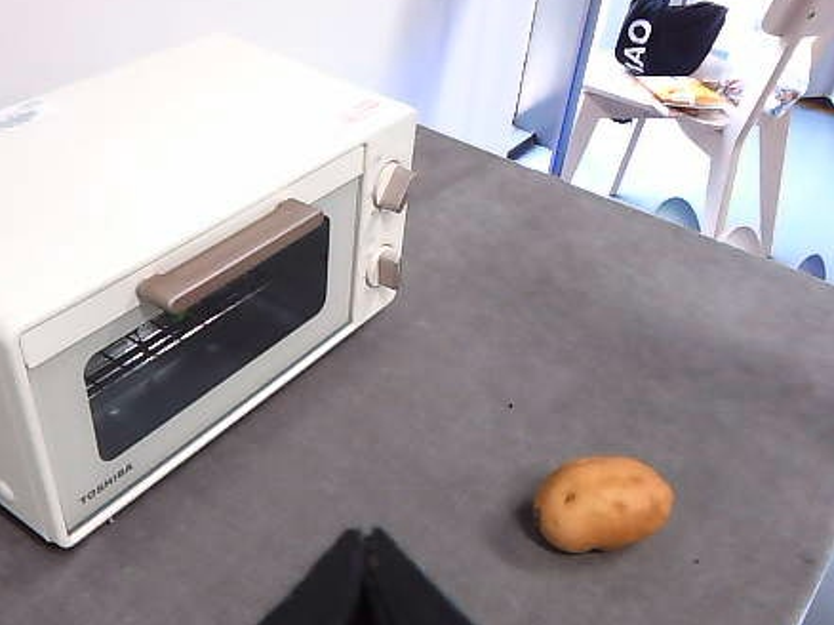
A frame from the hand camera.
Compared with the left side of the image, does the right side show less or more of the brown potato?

More

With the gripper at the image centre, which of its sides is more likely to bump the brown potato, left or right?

Right

